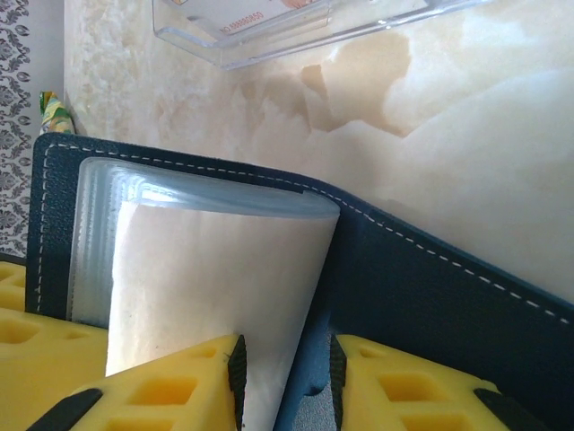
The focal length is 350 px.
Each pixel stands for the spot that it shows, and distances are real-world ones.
Let me check the distance from point x=255, y=112 to point x=112, y=98.
Answer: 21.4 cm
Okay, point x=112, y=98 versus point x=258, y=355: which one's closer to the camera?
Answer: point x=258, y=355
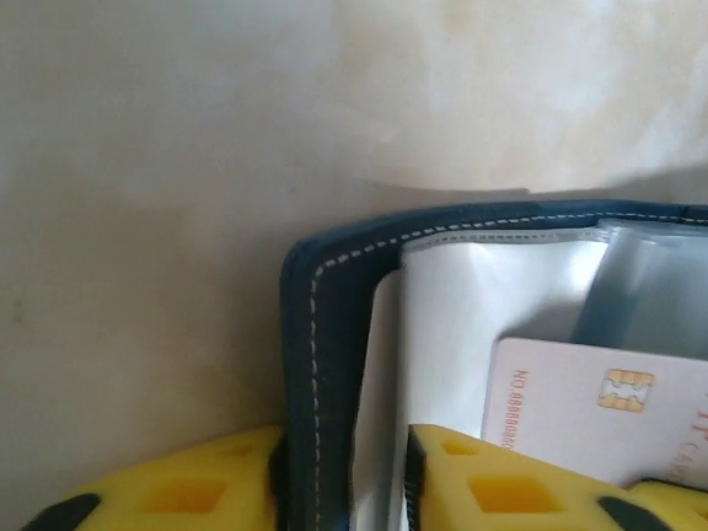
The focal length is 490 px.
Let me check the distance from the card holder at x=309, y=341 to the credit card at x=550, y=418.
Answer: 6.3 cm
Okay, the card holder at x=309, y=341 versus the credit card at x=550, y=418: which one's closer to the camera?
Answer: the card holder
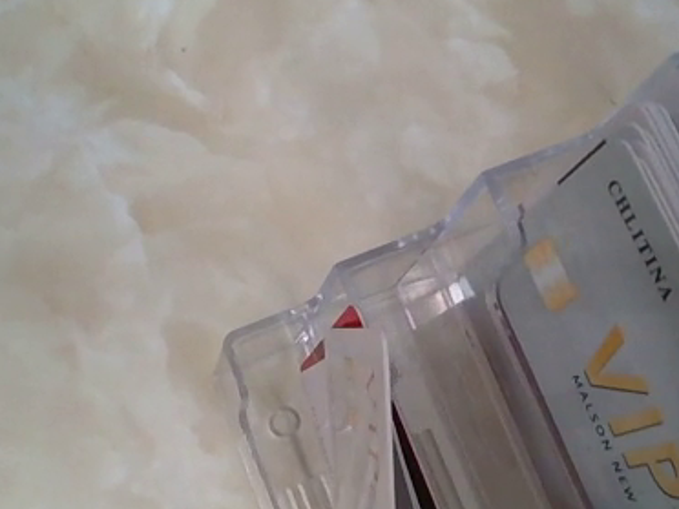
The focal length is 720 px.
Let me check the distance from point x=276, y=290 to point x=205, y=152.
Answer: 4.3 cm
